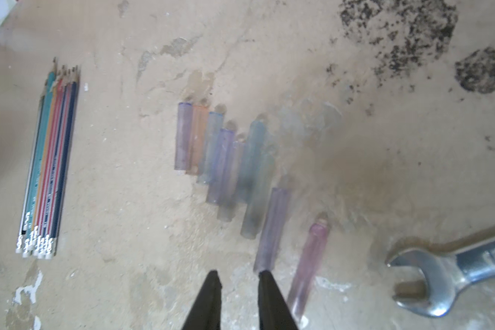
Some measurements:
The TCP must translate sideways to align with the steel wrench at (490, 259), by 10.2 cm to the right.
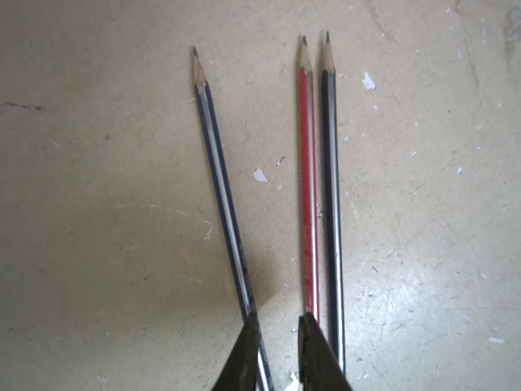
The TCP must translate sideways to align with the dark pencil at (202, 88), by 3.8 cm to the left.
